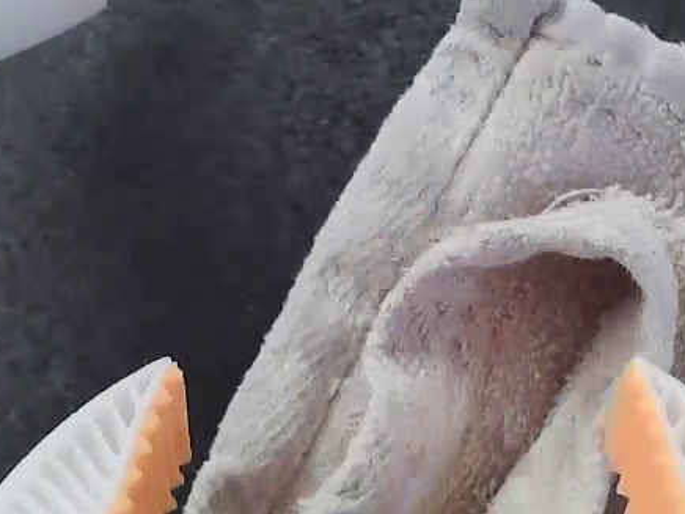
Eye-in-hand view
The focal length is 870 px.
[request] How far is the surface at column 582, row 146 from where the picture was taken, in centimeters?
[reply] Depth: 13.6 centimeters.
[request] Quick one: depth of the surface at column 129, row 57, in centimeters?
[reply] Approximately 22.4 centimeters.
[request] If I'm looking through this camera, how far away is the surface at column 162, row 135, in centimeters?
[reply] I'd estimate 21.3 centimeters.
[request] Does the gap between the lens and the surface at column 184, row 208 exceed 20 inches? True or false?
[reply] False
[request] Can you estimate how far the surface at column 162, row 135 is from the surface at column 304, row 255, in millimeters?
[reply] Around 53 millimeters, point to point.
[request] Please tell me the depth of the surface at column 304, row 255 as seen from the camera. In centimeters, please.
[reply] Depth: 19.0 centimeters.
